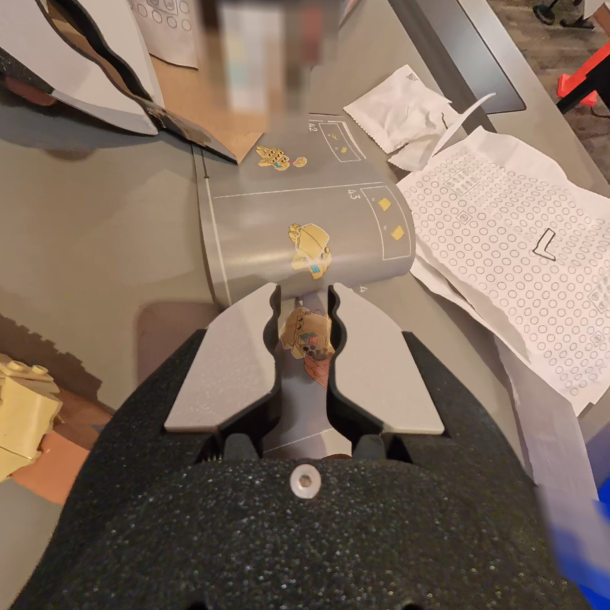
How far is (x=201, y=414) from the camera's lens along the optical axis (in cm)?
6.5

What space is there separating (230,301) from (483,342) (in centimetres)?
19.7

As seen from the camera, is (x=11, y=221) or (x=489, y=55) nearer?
(x=11, y=221)

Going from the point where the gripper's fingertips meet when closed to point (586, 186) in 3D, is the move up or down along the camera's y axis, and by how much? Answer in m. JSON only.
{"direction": "up", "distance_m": 0.132}

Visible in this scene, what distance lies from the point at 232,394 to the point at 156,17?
0.25 m

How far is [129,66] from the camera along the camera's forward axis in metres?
0.14

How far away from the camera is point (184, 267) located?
160 mm

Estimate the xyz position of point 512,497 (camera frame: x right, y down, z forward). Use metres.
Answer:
(0.042, 0.039, 0.052)

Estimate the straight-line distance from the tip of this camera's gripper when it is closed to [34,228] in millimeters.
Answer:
156

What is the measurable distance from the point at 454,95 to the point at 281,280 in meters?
0.32

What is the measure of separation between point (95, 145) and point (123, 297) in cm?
10.6

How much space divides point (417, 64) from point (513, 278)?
267 mm

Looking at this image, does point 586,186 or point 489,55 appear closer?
point 586,186

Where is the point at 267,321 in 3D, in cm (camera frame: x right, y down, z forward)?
(-1.5, 0.6, 9.9)

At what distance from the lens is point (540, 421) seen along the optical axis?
0.18 metres

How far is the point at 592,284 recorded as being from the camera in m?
0.19

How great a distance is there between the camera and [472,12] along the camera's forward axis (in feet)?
1.15

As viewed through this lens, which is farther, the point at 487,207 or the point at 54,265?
the point at 487,207

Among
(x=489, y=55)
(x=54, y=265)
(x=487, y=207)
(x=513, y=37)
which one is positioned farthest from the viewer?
(x=513, y=37)

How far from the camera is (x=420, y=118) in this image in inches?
8.90

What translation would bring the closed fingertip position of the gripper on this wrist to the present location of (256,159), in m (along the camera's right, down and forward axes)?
(-0.035, -0.096, 0.042)

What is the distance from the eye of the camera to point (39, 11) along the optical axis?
11.0 cm

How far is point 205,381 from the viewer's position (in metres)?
0.07

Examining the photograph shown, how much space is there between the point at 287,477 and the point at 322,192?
0.16 meters

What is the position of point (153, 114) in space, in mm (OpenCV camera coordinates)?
(-97, -121, 163)

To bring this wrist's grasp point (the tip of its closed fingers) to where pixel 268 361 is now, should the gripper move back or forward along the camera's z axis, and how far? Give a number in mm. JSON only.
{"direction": "back", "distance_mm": 63}

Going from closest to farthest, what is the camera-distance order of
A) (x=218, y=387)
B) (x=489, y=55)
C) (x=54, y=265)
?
(x=218, y=387) → (x=54, y=265) → (x=489, y=55)
